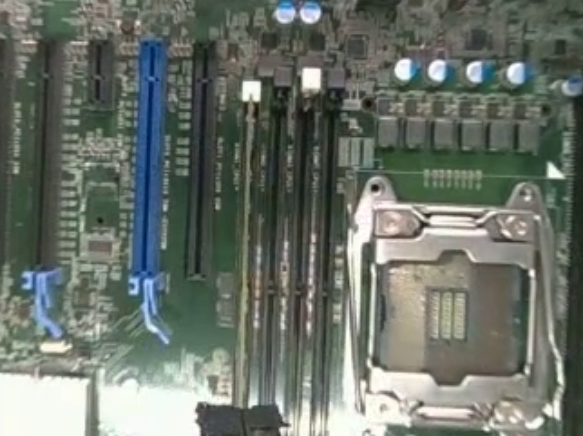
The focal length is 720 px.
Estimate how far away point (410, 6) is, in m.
0.27
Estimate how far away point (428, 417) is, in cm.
26.8
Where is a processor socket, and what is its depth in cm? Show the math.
Pixel: (453, 328)
Opposite edges: (453, 205), (453, 427)
Span in the image = 427 - 205 = 222 px
Physical span ~ 8.4 cm
Depth = focal length * physical span / span in the image = 720 * 8.4 / 222 = 27.2 cm
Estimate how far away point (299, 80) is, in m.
0.26
